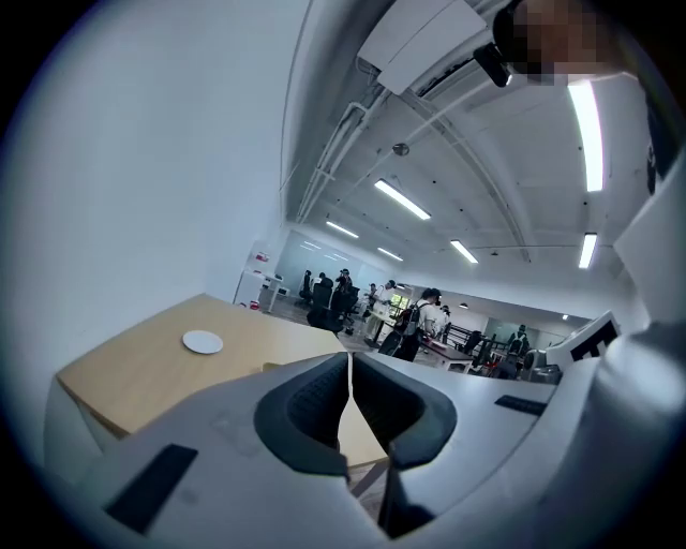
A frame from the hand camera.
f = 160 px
Input: How far does the point at (389, 234) lie from the point of view of this shot? [m] Tell me briefly.
Output: Its depth is about 4.88 m.
Input: How far does the point at (264, 339) lie from the point of view of this shot? [m] Tell me briefly.
Output: Its depth is about 0.72 m.
Input: How far does the point at (327, 339) lie from the point of view of this shot? [m] Tell me briefly.
Output: Its depth is about 1.05 m.
Input: How far does the point at (360, 275) lie from the point of view of this shot? [m] Tell me briefly.
Output: Its depth is about 4.83 m.
Input: How far does the point at (374, 326) lie from the point of view of this shot? [m] Tell me briefly.
Output: Its depth is about 3.90 m.
